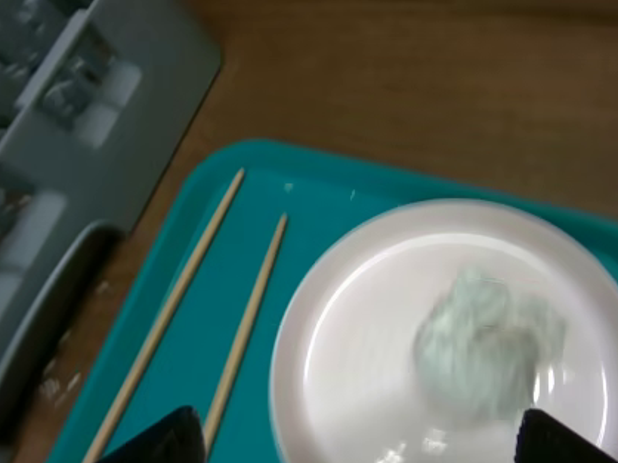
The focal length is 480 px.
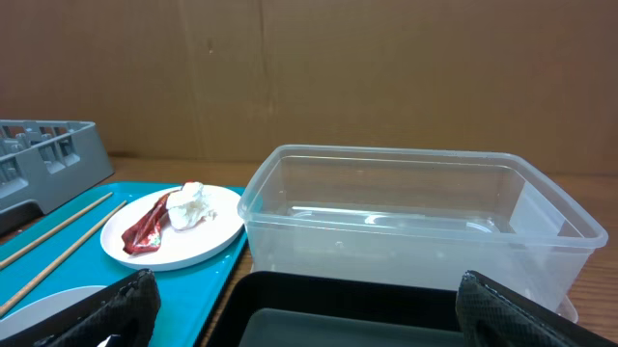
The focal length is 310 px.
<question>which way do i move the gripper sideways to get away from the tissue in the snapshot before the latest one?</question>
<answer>left</answer>
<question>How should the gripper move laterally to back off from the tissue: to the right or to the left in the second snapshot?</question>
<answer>right</answer>
